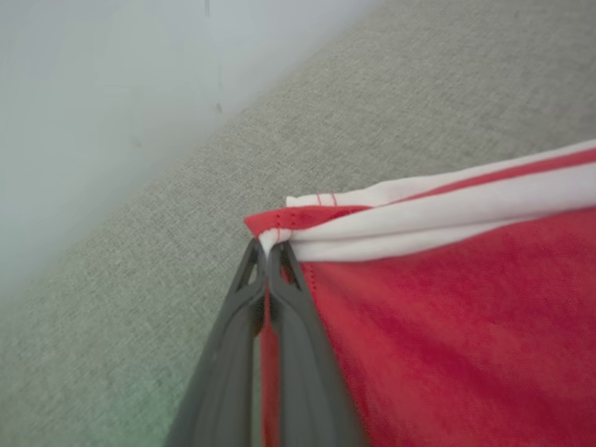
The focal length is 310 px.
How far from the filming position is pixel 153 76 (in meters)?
0.208

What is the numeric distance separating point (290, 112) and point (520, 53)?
0.114m

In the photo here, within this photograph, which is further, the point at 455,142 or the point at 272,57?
the point at 272,57

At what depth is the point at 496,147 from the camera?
11.8cm

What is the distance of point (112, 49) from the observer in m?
0.179

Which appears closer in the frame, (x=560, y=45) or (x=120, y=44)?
(x=560, y=45)

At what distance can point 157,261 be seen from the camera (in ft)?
0.392

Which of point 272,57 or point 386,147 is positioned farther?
point 272,57

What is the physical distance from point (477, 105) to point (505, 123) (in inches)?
0.60

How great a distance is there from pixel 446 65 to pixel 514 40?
0.125 feet

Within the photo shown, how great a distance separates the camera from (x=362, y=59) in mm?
176

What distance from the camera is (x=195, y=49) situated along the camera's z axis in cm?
22.0

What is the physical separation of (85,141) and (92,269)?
0.404 feet

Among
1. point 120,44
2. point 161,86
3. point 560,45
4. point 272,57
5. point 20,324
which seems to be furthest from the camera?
point 272,57

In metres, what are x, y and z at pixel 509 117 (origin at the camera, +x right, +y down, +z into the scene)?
(0.084, -0.042, 0.126)

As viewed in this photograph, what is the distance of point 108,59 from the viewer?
0.592 feet

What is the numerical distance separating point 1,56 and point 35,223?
0.377 feet

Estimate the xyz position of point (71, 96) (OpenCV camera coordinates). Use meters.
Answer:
(-0.148, -0.083, 0.176)

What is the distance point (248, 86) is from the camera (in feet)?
0.894

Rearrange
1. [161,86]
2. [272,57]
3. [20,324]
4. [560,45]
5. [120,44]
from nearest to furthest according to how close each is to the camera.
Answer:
[20,324], [560,45], [120,44], [161,86], [272,57]

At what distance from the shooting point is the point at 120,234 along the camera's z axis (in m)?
0.134

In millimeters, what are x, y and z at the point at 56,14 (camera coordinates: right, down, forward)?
(-138, -121, 149)

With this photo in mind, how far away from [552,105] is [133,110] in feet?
0.795
